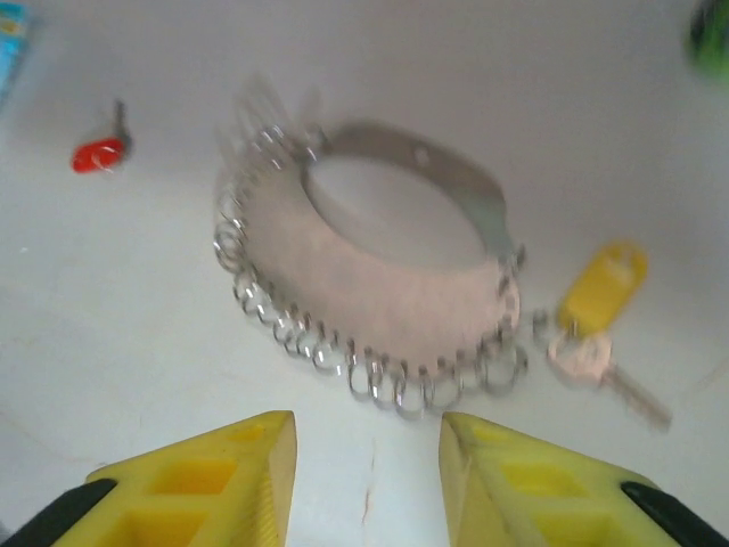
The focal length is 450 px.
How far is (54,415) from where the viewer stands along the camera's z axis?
29.0 cm

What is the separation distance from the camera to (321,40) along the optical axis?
11.20 inches

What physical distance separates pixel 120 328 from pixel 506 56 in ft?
0.93

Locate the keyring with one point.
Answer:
[387, 301]

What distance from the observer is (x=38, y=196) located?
0.34m

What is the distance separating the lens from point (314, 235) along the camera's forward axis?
0.26 m

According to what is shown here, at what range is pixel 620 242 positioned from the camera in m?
0.20

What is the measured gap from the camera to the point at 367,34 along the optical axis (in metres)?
0.27

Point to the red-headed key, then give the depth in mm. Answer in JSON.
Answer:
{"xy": [100, 152], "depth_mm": 319}

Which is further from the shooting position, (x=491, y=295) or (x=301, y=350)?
(x=301, y=350)

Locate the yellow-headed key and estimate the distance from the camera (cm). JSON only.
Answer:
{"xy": [604, 288], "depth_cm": 19.9}

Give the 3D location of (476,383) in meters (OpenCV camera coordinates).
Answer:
(0.054, 0.052, 0.209)

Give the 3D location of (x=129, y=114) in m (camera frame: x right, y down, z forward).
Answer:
(-0.173, -0.118, 0.330)

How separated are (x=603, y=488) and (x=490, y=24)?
0.25 meters

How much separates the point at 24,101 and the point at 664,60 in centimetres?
46.4

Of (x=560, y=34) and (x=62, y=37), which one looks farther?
(x=62, y=37)

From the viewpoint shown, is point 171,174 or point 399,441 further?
point 171,174

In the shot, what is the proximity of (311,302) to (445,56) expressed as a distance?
0.16 m

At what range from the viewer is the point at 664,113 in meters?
0.21

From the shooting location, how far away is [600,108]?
218mm
